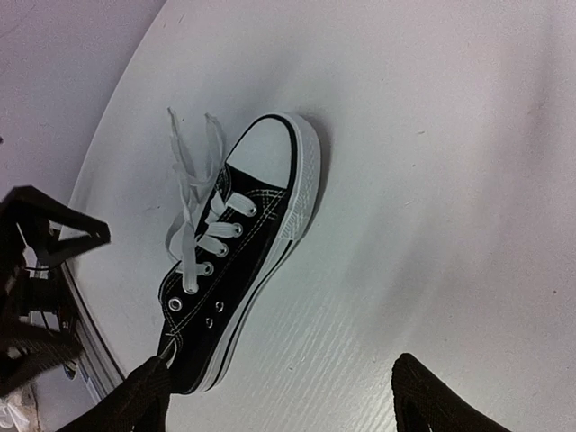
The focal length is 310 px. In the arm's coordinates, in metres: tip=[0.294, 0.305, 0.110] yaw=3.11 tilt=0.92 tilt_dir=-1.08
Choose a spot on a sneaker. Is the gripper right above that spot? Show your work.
Sneaker: at (255, 218)
Where the gripper would land: (378, 338)
Gap right in the picture: about -0.069 m
Gap up in the picture: about 0.081 m
Picture right, in the arm's axes = (cos(yaw), sin(yaw)) = (cos(3.11), sin(3.11)) = (-1.000, 0.032)
Picture up, in the arm's axes = (-sin(yaw), cos(yaw)) = (-0.032, -1.000)
Move = gap right * picture right + gap up * picture up = -0.069 * (-1.000, 0.032) + 0.081 * (-0.032, -1.000) = (0.066, -0.083) m
New position = tip + move = (0.294, 0.305) + (0.066, -0.083) = (0.360, 0.222) m
Distance to move = sqrt(0.066^2 + (-0.083)^2) = 0.106 m
Lined up (within 0.02 m)? 0.106 >= 0.02, so no
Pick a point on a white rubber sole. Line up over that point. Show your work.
White rubber sole: at (301, 204)
Where the gripper would land: (378, 338)
Gap right in the picture: about -0.041 m
Gap up in the picture: about 0.089 m
Picture right, in the arm's axes = (cos(yaw), sin(yaw)) = (cos(3.11), sin(3.11)) = (-1.000, 0.032)
Picture up, in the arm's axes = (-sin(yaw), cos(yaw)) = (-0.032, -1.000)
Move = gap right * picture right + gap up * picture up = -0.041 * (-1.000, 0.032) + 0.089 * (-0.032, -1.000) = (0.038, -0.090) m
New position = tip + move = (0.294, 0.305) + (0.038, -0.090) = (0.332, 0.215) m
Distance to move = sqrt(0.038^2 + (-0.090)^2) = 0.098 m
Lined up before moving (within 0.02 m)? 0.098 >= 0.02, so no
